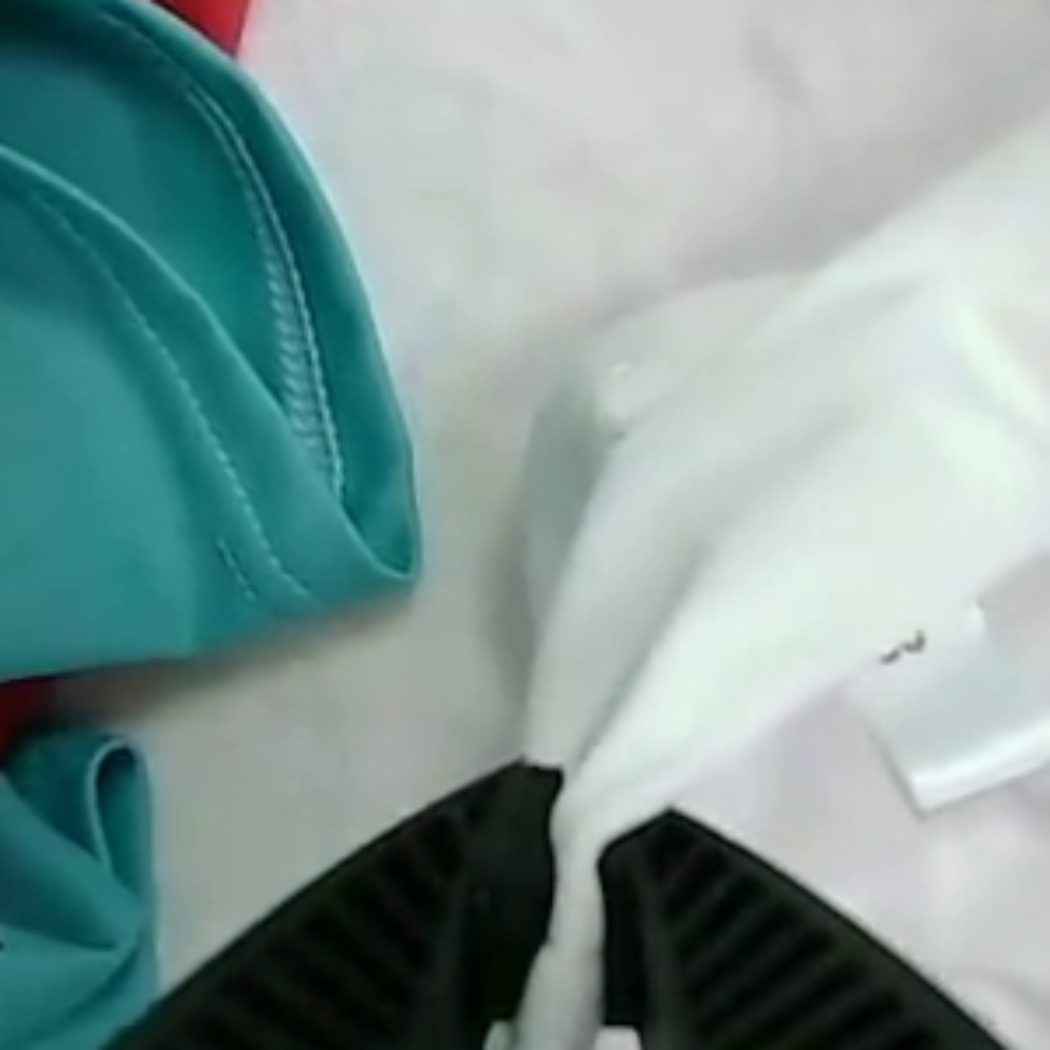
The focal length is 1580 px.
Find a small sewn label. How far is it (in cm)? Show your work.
Location: (950, 708)
Edges: (887, 753), (1020, 675)
Span in pixels = sqrt((1020 - 887)^2 + (753 - 675)^2) = 154 px
Physical span ≈ 1.7 cm
Distance = focal length * physical span / span in pixels = 1580 * 1.7 / 154 = 17.4 cm
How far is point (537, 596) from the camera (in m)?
0.20
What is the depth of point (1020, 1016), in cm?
18.1
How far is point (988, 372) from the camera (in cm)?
16.2
